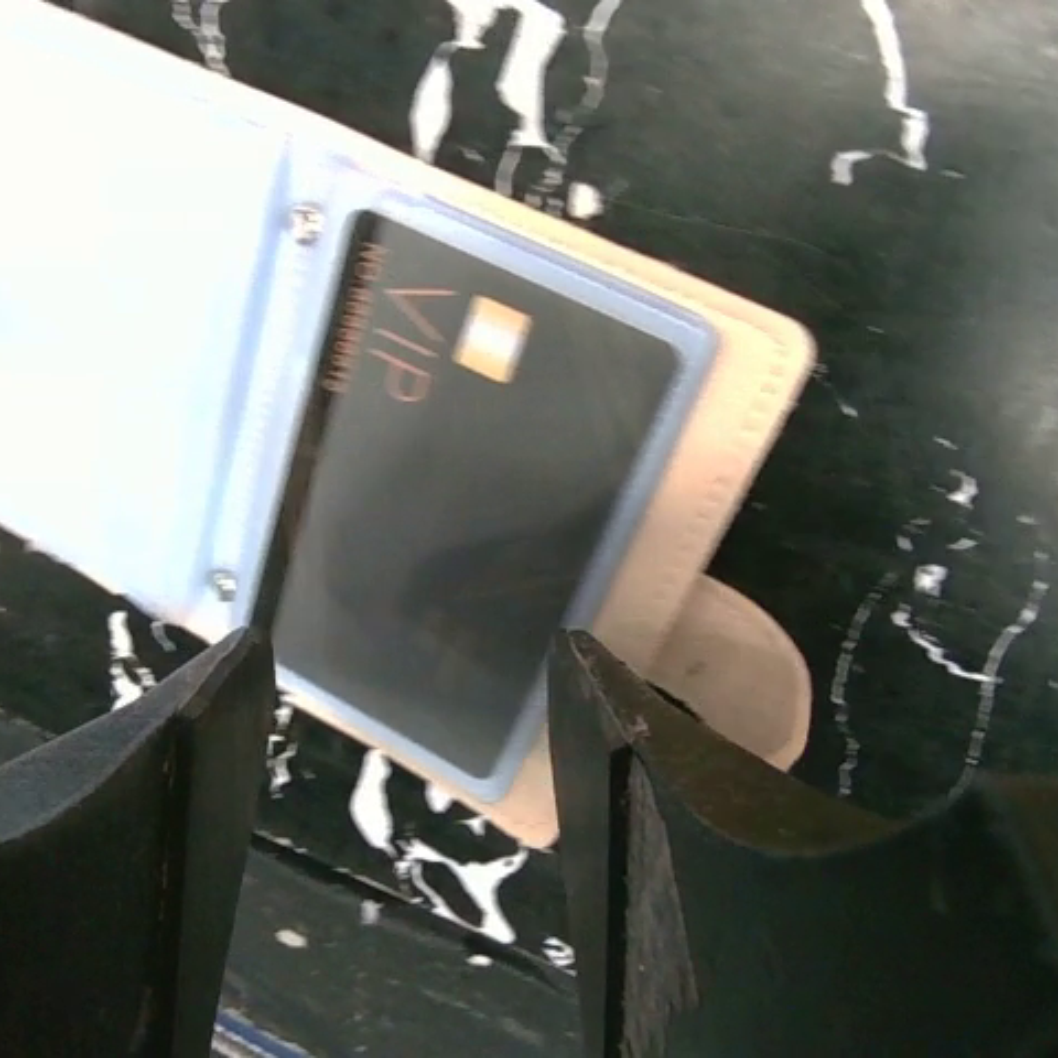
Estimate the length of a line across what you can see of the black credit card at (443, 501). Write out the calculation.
Real span ≈ 5.4 cm
Edge pixels: (298, 436), (587, 567)
Apparent span = √((587 - 298)² + (567 - 436)²) = 317 px
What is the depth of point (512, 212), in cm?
14.0
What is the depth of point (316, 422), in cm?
16.2
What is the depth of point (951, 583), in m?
0.135
